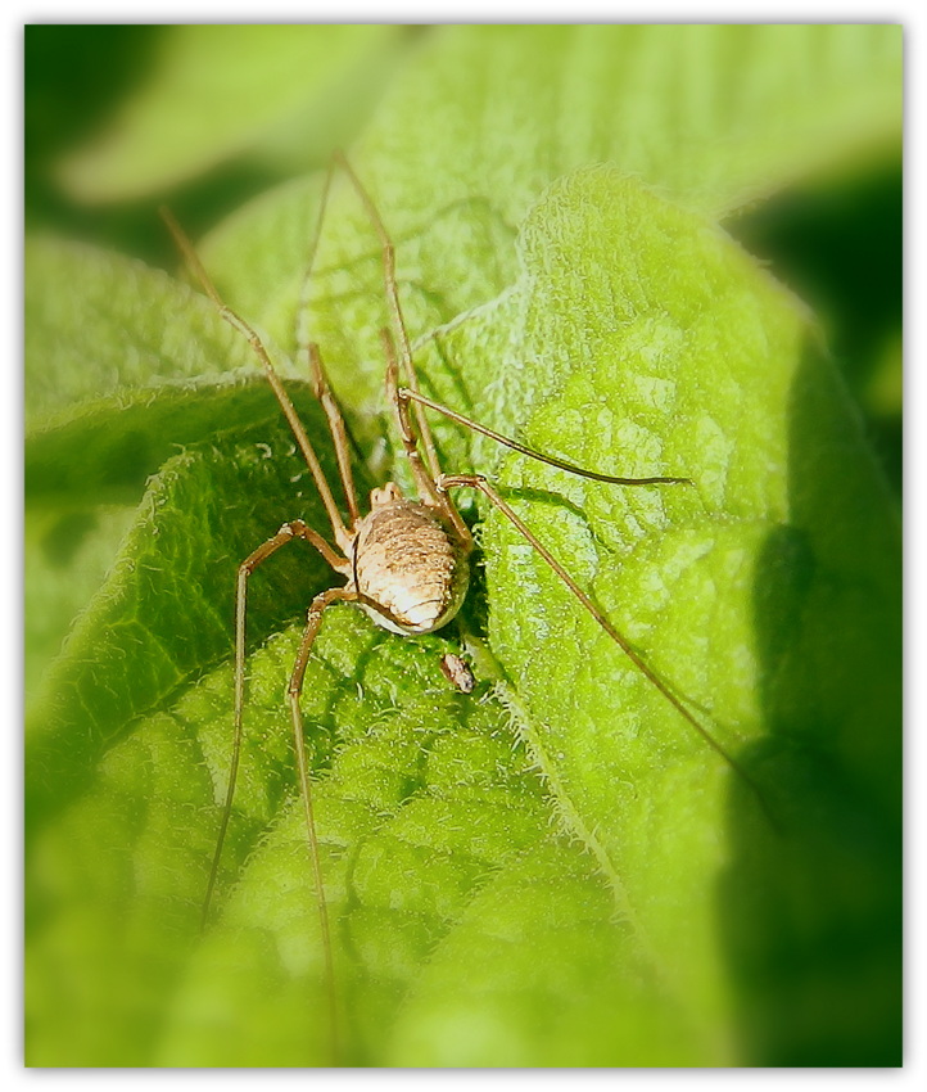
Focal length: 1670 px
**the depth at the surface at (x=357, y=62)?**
roughly 3.3 in

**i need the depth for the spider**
roughly 3.0 in

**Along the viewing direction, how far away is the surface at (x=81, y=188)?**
roughly 3.3 in

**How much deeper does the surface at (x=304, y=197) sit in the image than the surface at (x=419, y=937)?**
roughly 0.9 in

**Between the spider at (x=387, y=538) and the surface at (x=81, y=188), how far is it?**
roughly 1.0 in

